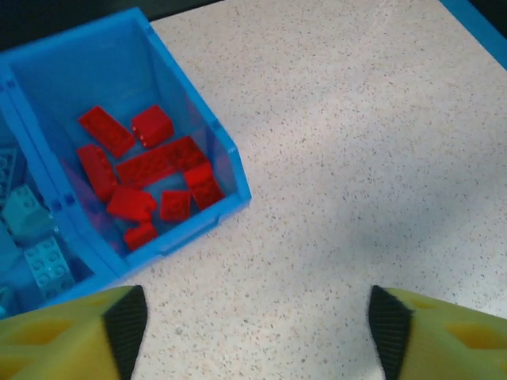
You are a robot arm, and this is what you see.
Operator: Is the red lego at [97, 122] under 1.8 in across? Answer in JSON.
Robot: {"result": true}
Operator: From the blue brick at [50, 269], is the red lego at [97, 122] down or up in the frame? Answer in JSON.
Robot: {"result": "up"}
Operator: right or left: to end up in the horizontal centre of the frame, which way does the blue brick at [50, 269] move? Answer in JSON.
Robot: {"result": "right"}
